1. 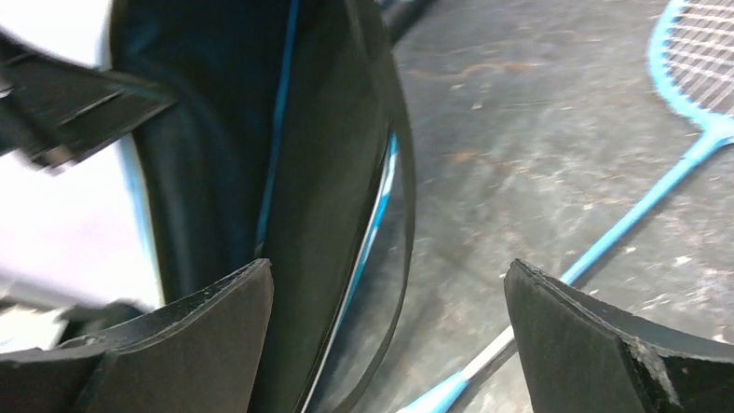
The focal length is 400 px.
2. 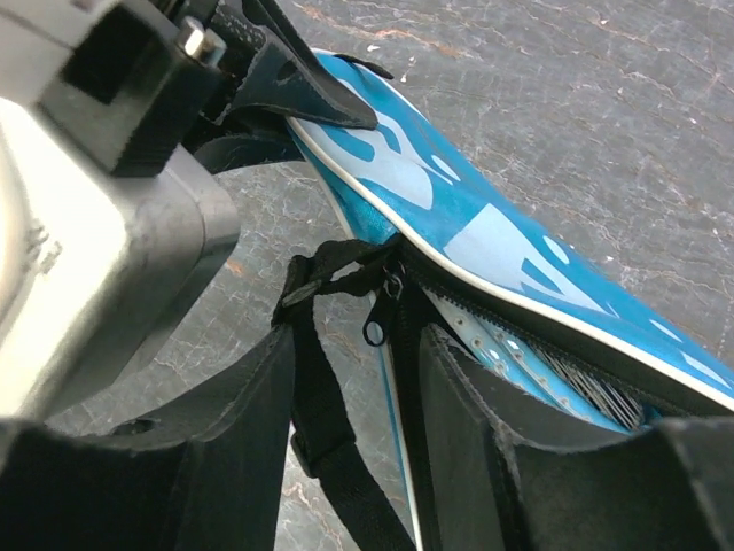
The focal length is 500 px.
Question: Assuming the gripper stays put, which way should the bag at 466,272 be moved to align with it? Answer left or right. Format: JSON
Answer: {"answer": "left"}

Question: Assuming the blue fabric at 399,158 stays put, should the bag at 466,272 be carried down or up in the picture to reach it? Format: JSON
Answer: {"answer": "up"}

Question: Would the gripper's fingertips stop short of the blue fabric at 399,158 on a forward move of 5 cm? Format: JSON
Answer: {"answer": true}

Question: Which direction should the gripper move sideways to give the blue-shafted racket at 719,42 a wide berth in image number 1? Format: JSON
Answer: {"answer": "left"}

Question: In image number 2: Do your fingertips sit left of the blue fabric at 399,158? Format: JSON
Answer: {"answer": true}

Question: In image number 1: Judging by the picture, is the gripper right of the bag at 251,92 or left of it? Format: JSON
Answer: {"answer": "right"}

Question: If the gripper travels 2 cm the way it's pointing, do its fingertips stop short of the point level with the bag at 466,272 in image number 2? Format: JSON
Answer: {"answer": false}

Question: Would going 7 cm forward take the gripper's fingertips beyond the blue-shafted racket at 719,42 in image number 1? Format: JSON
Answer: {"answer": false}

